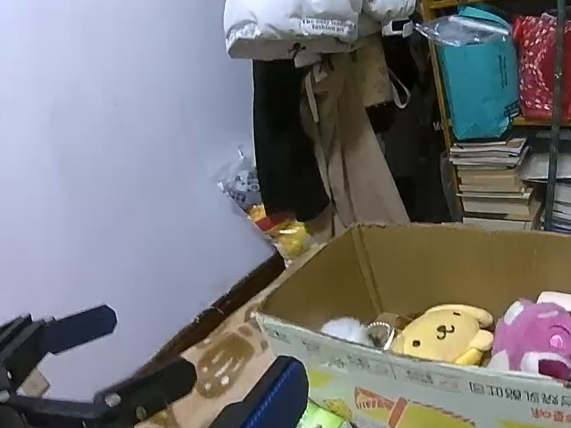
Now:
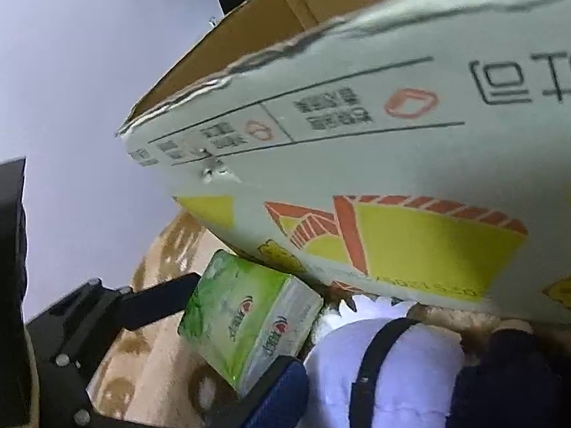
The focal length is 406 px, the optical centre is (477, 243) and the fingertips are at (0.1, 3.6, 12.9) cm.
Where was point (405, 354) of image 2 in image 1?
out of view
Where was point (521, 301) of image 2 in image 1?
out of view
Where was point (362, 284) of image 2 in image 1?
out of view
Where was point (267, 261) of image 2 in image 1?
[327, 407]
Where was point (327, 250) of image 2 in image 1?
[376, 413]
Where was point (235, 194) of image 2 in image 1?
[335, 376]
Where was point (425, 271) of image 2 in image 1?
out of view
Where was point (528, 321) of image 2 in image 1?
out of view
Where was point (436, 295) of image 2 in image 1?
out of view
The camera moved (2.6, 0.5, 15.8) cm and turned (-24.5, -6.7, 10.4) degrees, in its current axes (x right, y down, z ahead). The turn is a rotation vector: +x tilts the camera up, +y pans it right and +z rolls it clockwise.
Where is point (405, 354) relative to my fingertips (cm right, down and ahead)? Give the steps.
In image 1: out of view, so can't triangulate
Estimated depth ≈ 11.1 cm
Right of the camera = (x − centre x) × depth ÷ focal length = (405 − 477) × 11.1 ÷ 406 = -2.0 cm
Down from the camera = (y − centre y) × depth ÷ focal length = (354 − 243) × 11.1 ÷ 406 = 3.0 cm
From the fingertips = (right, down, depth) − fingertips = (-2.0, 3.0, 11.1) − (0.1, 3.6, 12.9) = (-2.1, -0.6, -1.8) cm
Is that point where the fingertips would close? maybe
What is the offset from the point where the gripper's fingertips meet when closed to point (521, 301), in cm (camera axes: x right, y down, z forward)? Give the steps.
In image 1: out of view, so can't triangulate
Estimated depth ≈ 12.2 cm
Right of the camera = (x − centre x) × depth ÷ focal length = (521 − 477) × 12.2 ÷ 406 = 1.3 cm
Down from the camera = (y − centre y) × depth ÷ focal length = (301 − 243) × 12.2 ÷ 406 = 1.7 cm
From the fingertips = (right, down, depth) − fingertips = (1.3, 1.7, 12.2) − (0.1, 3.6, 12.9) = (1.2, -1.9, -0.7) cm
Is that point where the fingertips would close? no
